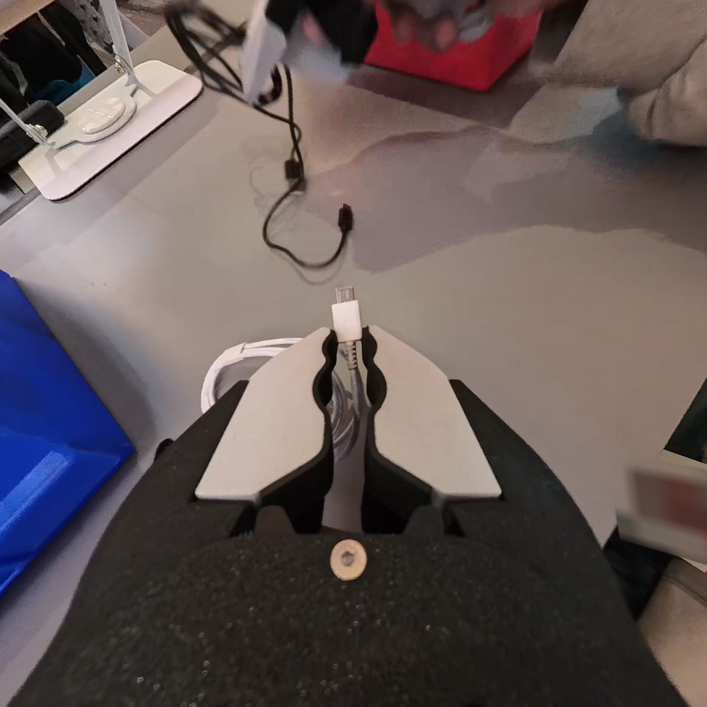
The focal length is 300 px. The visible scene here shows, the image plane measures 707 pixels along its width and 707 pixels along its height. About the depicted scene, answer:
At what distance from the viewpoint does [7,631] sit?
166 millimetres

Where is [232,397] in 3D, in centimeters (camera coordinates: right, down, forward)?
(-3.5, 1.3, 8.7)

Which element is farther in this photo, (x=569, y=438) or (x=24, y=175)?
(x=24, y=175)

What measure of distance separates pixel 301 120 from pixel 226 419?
32.9 centimetres

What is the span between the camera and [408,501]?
68mm

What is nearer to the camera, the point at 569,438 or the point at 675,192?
the point at 569,438

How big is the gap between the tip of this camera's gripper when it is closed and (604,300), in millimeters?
148

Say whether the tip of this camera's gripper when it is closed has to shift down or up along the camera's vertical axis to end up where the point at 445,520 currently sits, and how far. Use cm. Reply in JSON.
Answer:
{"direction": "down", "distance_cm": 4.5}

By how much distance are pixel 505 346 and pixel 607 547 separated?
10.8cm

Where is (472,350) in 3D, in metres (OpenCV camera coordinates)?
(0.070, -0.002, 0.174)

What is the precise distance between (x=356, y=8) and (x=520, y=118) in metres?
0.156

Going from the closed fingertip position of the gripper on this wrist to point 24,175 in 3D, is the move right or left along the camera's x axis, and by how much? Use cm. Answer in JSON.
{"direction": "left", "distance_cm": 40.6}

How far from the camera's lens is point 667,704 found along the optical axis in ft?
0.127

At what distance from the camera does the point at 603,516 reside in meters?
0.133

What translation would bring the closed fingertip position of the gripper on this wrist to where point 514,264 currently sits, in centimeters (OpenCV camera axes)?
(10.4, -4.7, 4.6)

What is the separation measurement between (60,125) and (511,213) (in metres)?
0.565

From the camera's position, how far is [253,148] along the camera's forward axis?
29.4cm

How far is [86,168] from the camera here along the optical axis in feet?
1.101

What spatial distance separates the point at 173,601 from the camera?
0.146 ft

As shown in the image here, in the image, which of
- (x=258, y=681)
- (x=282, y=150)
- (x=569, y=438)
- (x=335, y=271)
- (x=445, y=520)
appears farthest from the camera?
(x=282, y=150)

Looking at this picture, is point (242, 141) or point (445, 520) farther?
point (242, 141)

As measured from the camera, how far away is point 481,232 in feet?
0.667

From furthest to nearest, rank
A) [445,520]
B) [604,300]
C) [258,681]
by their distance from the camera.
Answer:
[604,300] > [445,520] > [258,681]

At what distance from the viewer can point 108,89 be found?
401 mm

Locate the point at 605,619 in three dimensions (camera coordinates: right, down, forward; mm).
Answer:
(39, 41, 46)

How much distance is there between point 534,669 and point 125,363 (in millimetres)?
270

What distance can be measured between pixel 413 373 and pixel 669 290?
0.569ft
